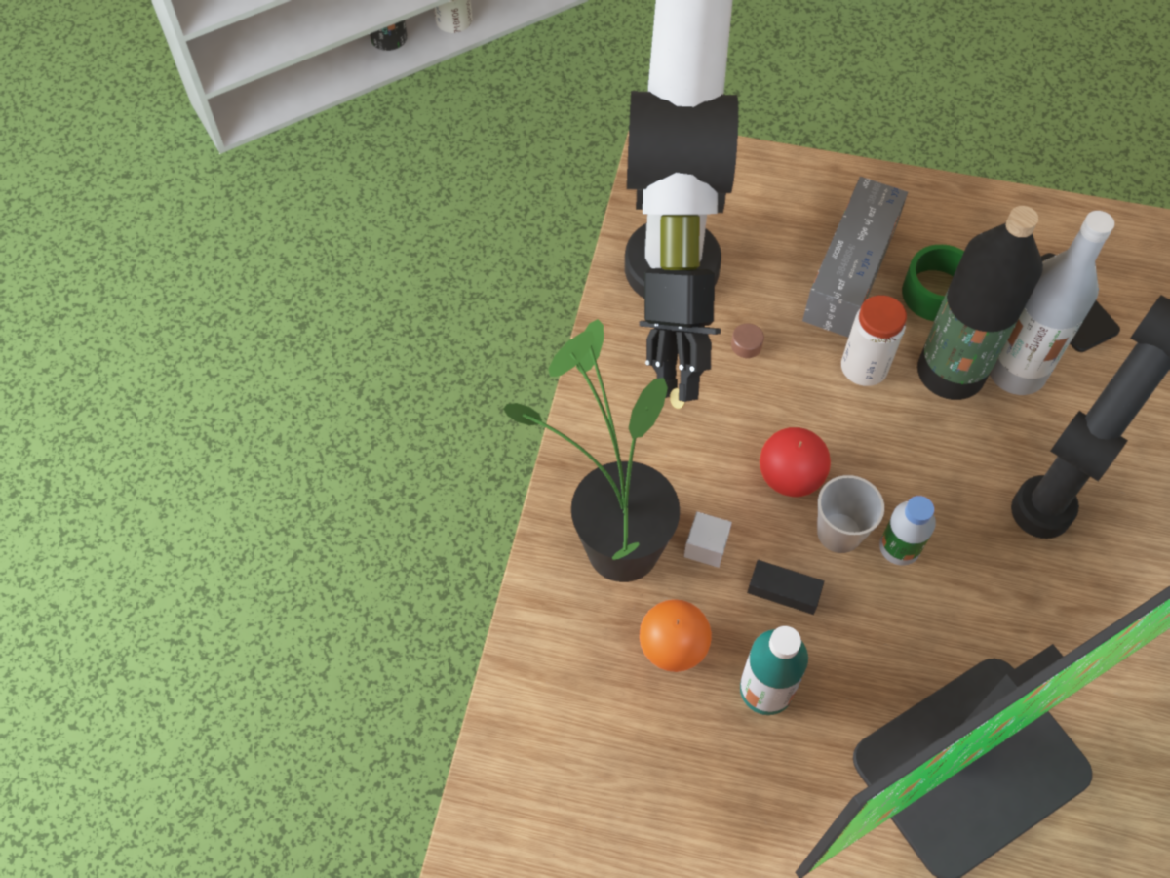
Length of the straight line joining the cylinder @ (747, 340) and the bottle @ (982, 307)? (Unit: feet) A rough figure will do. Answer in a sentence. As the crow flies, the cylinder @ (747, 340) to the bottle @ (982, 307) is 1 foot.
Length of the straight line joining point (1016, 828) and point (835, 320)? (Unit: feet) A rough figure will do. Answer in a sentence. As the crow flies, point (1016, 828) to point (835, 320) is 2 feet.
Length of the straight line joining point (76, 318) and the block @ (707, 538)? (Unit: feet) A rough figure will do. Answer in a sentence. As the crow flies, point (76, 318) to the block @ (707, 538) is 5 feet.
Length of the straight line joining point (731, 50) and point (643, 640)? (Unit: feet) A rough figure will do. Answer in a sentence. As the crow flies, point (731, 50) to point (643, 640) is 6 feet.
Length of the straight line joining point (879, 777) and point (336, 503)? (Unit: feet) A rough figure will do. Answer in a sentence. As the crow flies, point (879, 777) to point (336, 503) is 4 feet.
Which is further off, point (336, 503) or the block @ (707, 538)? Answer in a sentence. Out of point (336, 503) and the block @ (707, 538), the one further from the camera is point (336, 503).
